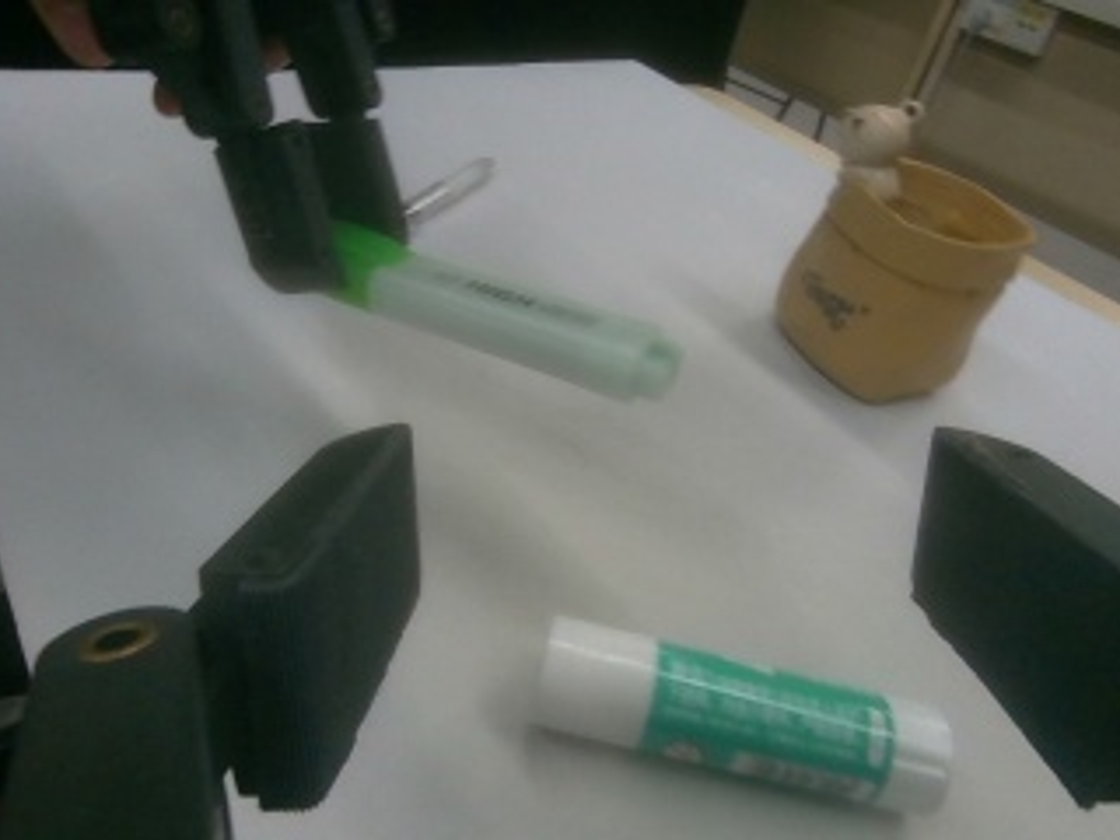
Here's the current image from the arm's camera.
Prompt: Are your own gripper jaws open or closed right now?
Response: My jaws are open, with a wide gap between them.

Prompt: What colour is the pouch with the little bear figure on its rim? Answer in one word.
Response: Tan

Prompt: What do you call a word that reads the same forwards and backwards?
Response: A palindrome

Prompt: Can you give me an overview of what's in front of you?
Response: I'm looking across a white tabletop, with a glue stick lying near my open jaws. Another gripper is holding a marker on the left, and a small pouch decorated with a bear figure stands further back on the right. Part of a room is visible beyond the table.

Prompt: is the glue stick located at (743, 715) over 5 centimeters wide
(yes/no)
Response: No.

